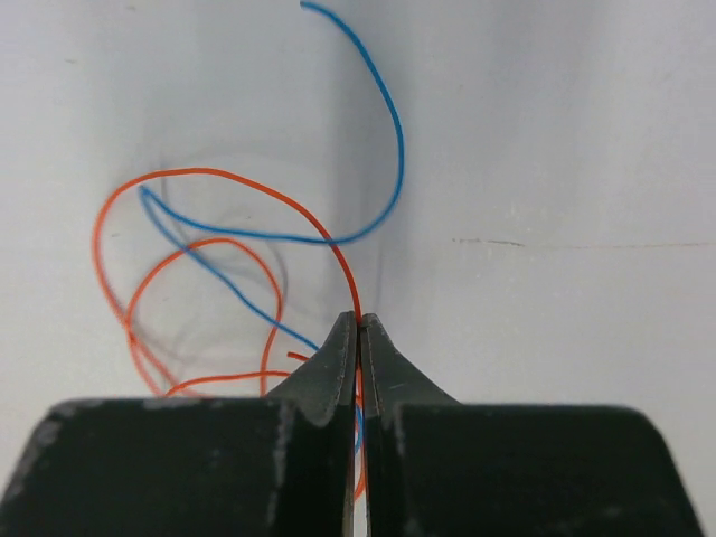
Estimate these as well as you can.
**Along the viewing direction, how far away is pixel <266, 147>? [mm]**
Pixel <266, 147> sits about 154 mm away.

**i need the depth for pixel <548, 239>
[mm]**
Maybe 155 mm.

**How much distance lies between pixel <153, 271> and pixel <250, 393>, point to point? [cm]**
The distance is about 6.6 cm.

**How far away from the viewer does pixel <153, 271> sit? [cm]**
About 17.5 cm.

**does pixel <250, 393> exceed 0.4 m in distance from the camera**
no

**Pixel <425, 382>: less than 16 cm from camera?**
yes

